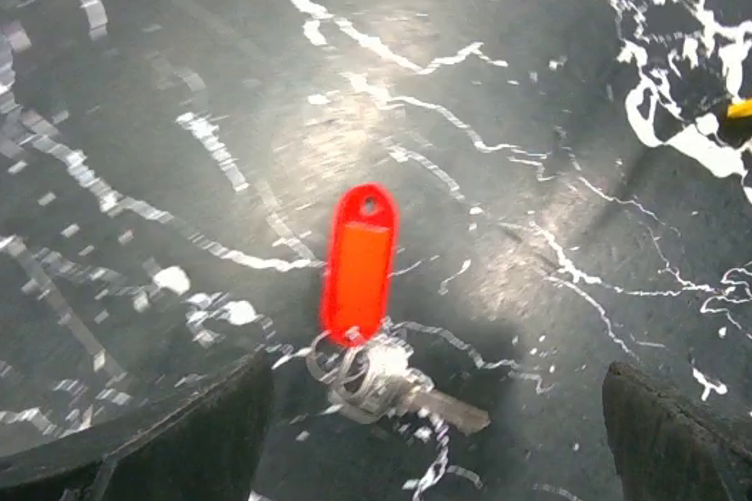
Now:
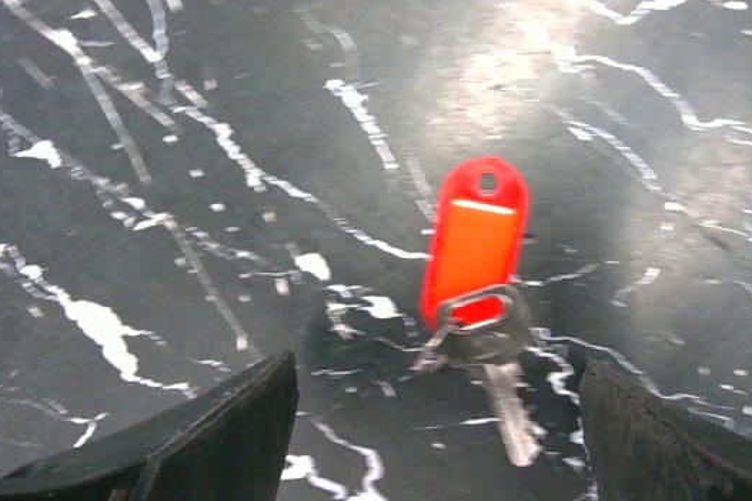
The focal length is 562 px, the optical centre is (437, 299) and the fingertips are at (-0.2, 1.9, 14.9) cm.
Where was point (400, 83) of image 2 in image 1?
[246, 117]
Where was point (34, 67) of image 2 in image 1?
out of view
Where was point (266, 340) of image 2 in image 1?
[126, 355]
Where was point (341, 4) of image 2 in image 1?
[189, 51]
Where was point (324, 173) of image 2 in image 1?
[179, 195]
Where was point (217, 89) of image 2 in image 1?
[69, 120]
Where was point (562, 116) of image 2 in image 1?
[384, 143]
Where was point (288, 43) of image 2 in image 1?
[140, 82]
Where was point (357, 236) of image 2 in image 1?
[213, 251]
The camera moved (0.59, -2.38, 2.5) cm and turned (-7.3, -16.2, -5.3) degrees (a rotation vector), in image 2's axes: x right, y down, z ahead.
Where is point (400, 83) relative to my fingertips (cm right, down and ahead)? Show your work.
Same point in image 1: (246, 117)
Lens distortion: small
Without the rotation = (246, 117) rotated by (7.3, 16.2, 5.3) degrees = (427, 35)
Parallax in y = 35 - 83 = -48 px
Pixels from centre = 35 - 299 = -264 px
Depth = (focal length * move down - pixels from centre * move ahead) / parallax = (562 * (-2.38) - (-264) * 2.5) / (-48) = (-1337.56 - (-660)) / (-48) = -677.56 / (-48) = 14.1 cm
Right of the camera = (x - centre x) * depth / focal length = (400 - 437) * 14.1 / 562 = -0.9 cm
Down from the camera = (y - centre y) * depth / focal length = (83 - 299) * 14.1 / 562 = -5.4 cm
Offset = (right, down, depth) - fingertips = (-0.9, -5.4, 14.1) - (-0.2, 1.9, 14.9) = (-0.7, -7.3, -0.8) cm
Is that point where the fingertips would close? no
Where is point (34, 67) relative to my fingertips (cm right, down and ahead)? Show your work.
Same point in image 1: out of view, so can't triangulate
Estimated depth: about 15.1 cm
Right of the camera: about -11.0 cm
Down from the camera: about -6.3 cm
Offset = (right, down, depth) - fingertips = (-11.0, -6.3, 15.1) - (-0.2, 1.9, 14.9) = (-10.8, -8.2, 0.2) cm
Is that point where the fingertips would close? no
